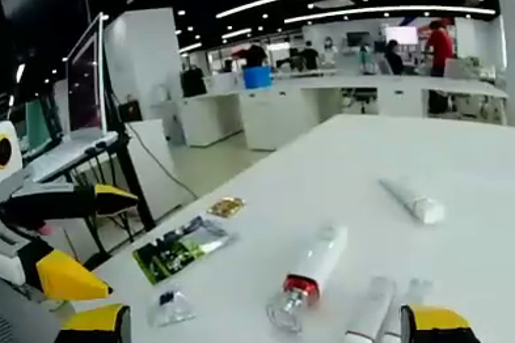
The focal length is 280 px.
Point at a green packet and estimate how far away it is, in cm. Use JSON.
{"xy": [163, 258], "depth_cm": 40.4}
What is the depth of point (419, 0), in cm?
420.2
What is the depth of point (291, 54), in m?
5.210
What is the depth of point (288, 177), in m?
0.623
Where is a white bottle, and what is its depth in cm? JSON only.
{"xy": [305, 282], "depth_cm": 27.5}
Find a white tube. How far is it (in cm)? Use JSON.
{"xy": [427, 210], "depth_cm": 36.5}
